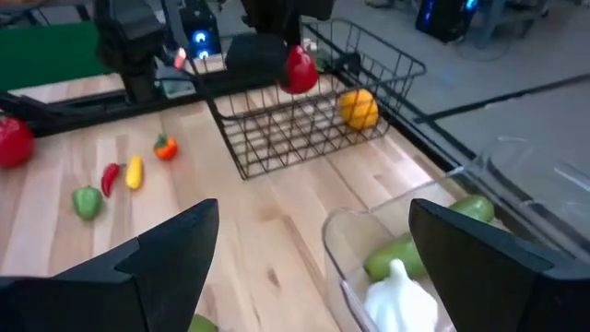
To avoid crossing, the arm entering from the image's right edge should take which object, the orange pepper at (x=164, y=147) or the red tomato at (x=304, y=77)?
the red tomato

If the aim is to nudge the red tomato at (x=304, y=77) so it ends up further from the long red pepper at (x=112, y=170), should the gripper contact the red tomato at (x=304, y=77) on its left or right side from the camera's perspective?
left

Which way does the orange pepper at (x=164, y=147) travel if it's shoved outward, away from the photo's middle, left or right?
left

